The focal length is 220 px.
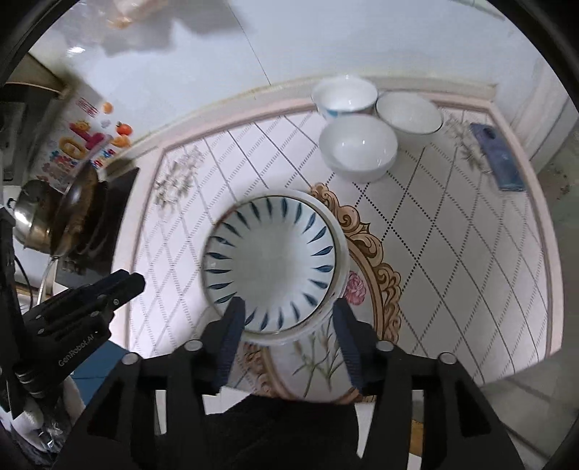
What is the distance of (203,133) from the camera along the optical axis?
1.536ft

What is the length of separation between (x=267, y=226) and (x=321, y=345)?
0.178 meters

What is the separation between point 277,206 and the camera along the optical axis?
0.301 m

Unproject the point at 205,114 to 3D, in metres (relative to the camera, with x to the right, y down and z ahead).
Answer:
(-0.200, -0.319, 0.443)

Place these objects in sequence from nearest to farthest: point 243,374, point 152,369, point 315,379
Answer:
point 152,369
point 315,379
point 243,374

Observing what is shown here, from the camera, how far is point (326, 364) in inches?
9.97

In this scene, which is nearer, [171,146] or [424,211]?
[424,211]

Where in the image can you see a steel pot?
(26, 213)

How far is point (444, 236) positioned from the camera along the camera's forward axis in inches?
9.97

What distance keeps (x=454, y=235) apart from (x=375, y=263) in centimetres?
12.8

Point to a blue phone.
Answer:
(498, 159)

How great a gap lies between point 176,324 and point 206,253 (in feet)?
0.499

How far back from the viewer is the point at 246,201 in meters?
0.305

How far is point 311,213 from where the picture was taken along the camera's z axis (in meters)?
0.277

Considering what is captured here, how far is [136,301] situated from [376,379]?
477 mm

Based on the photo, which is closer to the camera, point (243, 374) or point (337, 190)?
point (243, 374)

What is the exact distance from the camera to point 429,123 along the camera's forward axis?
10.53 inches

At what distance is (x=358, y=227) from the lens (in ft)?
0.970

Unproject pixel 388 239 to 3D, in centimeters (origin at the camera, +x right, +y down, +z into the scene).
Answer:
(13.5, -0.7, 27.8)
